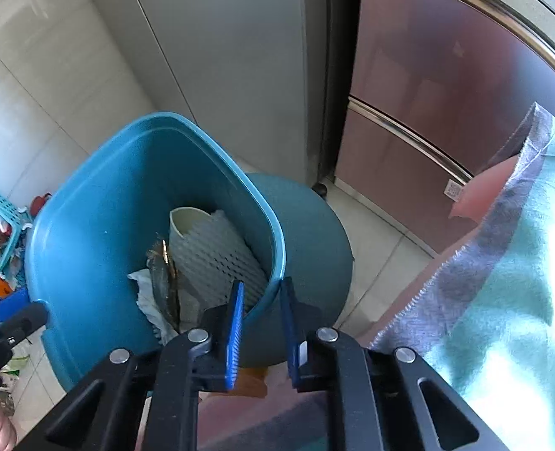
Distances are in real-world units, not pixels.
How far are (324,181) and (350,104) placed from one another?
1.145ft

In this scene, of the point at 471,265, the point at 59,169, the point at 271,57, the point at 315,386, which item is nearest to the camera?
the point at 315,386

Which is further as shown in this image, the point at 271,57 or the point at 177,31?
the point at 177,31

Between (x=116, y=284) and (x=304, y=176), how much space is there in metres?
0.590

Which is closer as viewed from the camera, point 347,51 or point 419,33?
point 419,33

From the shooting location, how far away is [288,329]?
85mm

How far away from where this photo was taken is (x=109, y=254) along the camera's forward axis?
0.761 ft

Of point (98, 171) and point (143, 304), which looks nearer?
point (98, 171)

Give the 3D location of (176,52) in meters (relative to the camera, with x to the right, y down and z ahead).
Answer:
(-0.281, -0.500, 0.572)

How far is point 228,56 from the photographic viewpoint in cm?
47.8

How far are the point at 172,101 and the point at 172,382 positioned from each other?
3.584 feet

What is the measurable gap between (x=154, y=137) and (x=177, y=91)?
776 mm

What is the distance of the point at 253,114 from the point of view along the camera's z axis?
632 mm

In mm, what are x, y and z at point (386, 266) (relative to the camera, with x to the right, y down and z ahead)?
(328, 122, 715)

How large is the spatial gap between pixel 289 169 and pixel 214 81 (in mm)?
337

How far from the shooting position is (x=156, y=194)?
0.242 m

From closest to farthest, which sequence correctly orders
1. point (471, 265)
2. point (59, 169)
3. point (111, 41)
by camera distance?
point (471, 265), point (111, 41), point (59, 169)

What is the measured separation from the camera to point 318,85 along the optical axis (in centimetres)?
45.0

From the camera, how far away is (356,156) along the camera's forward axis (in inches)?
24.27

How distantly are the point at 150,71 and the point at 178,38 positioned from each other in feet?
1.224

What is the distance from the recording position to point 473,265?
8.6cm

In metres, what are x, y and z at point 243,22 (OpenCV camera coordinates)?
(-0.056, -0.377, 0.361)

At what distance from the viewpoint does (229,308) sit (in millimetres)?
96
